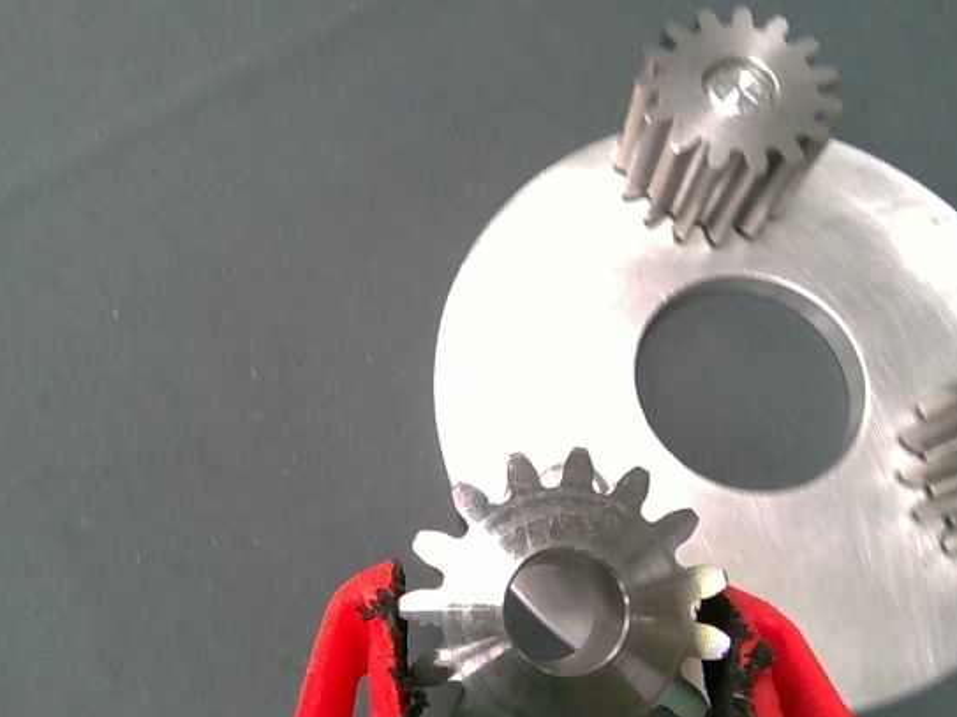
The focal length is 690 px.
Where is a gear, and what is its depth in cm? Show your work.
Position in the image: (732, 110)
Edges: (642, 70), (798, 178)
Size in pixels = √((798 - 642)² + (178 - 70)²) = 190 px
Actual size ≈ 4.0 cm
Distance = focal length × actual size / size in pixels = 690 × 4.0 / 190 = 14.5 cm
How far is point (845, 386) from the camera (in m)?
0.154
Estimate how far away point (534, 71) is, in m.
0.179
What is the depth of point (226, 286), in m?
0.160
